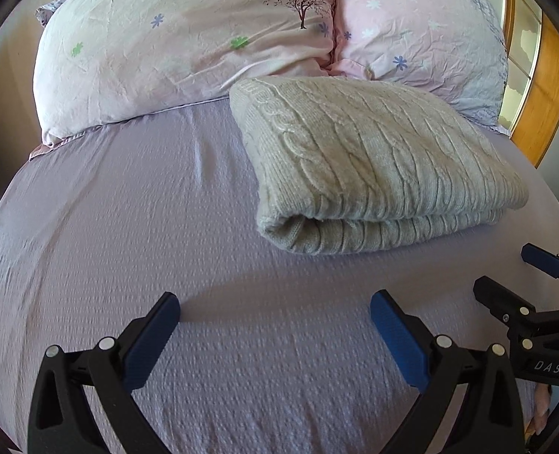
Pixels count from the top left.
Camera distance of the spot at pixel (102, 342)? (in metres) Tell me briefly.
Somewhere near 0.059 meters.
Work out how far the spot at pixel (325, 426) is from the camera's viewpoint. (in metres) Tell me briefly.
Estimated at 0.073 meters.
How far does the spot at pixel (184, 323) lie from the point of view of this shot? (in metres) Tell me briefly.
The camera is 0.103 meters from the spot at pixel (184, 323).
Give an estimate of the distance between the spot at pixel (325, 426) and the spot at pixel (131, 311). (in metres) Tell me briefly.
They're about 0.117 meters apart.
How far away from the viewer does the spot at pixel (407, 157) sit? (in metres) Tell me briefly.
Roughly 0.103 meters from the viewpoint.
The spot at pixel (131, 311) — depth? (in metres) Tell me briefly.
0.103 meters.
Checking: how far is the spot at pixel (184, 323) from the spot at pixel (407, 157)? (in metres) Tell me briefly.
Estimated: 0.143 meters.
Compute the depth of the spot at pixel (99, 186) in camera coordinates. (in metres) Tell me briefly.
Maybe 0.170 meters.
